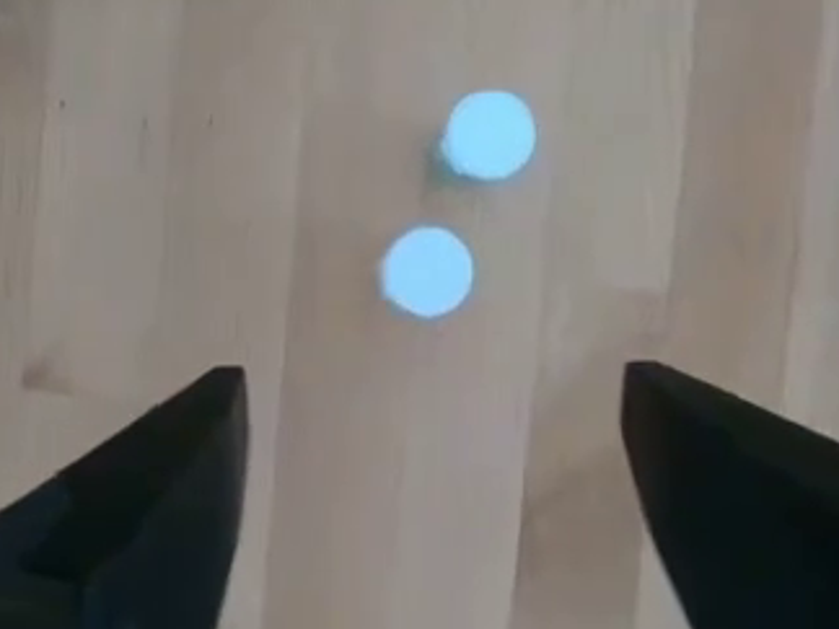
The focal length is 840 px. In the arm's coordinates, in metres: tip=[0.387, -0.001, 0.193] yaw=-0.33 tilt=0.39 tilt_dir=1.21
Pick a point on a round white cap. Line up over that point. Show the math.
Round white cap: at (425, 265)
Going straight down, the gripper lands at: (384, 327)
Offset right in the image: about 0.010 m
Offset up in the image: about 0.021 m
Image right, in the arm's axes = (cos(yaw), sin(yaw)) = (cos(-0.33), sin(-0.33)) = (0.946, -0.324)
Image up, in the arm's axes = (-sin(yaw), cos(yaw)) = (0.324, 0.946)
Move = offset right * image right + offset up * image up = 0.010 * (0.946, -0.324) + 0.021 * (0.324, 0.946) = (0.016, 0.017) m
Goal = tip + move = (0.387, -0.001) + (0.016, 0.017) = (0.403, 0.016) m
Distance to move = sqrt(0.016^2 + 0.017^2) = 0.023 m
Lined up before moving (within 0.02 m)? 0.023 >= 0.02, so no
